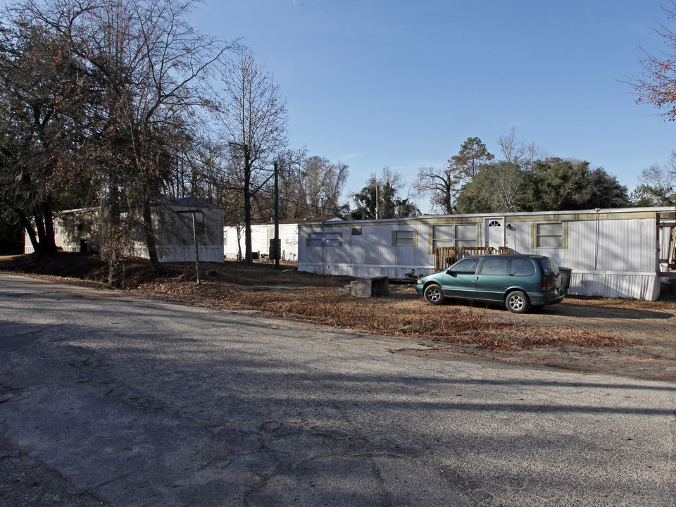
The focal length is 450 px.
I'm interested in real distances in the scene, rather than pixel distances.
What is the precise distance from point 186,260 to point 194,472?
2441 cm

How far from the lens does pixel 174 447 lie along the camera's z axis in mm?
3731

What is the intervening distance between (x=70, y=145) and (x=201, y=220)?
1214 cm

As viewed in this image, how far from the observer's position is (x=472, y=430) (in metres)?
4.06

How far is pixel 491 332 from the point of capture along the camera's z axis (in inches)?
361

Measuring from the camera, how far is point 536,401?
4.87 m

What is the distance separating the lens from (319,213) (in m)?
59.4

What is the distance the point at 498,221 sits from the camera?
17.4m

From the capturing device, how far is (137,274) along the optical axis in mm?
17132

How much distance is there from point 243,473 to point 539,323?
8821 millimetres

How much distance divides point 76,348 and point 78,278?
14.3 meters

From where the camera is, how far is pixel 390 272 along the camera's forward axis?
20.1 metres

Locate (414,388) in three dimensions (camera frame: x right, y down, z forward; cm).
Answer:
(92, 162, 533)

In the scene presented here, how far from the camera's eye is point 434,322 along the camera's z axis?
32.3ft

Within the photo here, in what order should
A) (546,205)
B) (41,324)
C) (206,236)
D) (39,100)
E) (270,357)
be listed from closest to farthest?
(270,357), (41,324), (39,100), (206,236), (546,205)

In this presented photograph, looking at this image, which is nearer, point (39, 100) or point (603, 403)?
point (603, 403)

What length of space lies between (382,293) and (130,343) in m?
9.26

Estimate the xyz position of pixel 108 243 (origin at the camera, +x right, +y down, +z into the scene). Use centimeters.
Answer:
(-785, -32, 1557)

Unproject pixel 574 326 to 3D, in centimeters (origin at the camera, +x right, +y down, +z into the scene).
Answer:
(539, 166, 995)

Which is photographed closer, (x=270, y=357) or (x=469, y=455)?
(x=469, y=455)

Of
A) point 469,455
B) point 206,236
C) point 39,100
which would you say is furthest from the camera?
point 206,236

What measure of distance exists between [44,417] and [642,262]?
1671 cm

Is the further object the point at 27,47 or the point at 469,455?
the point at 27,47
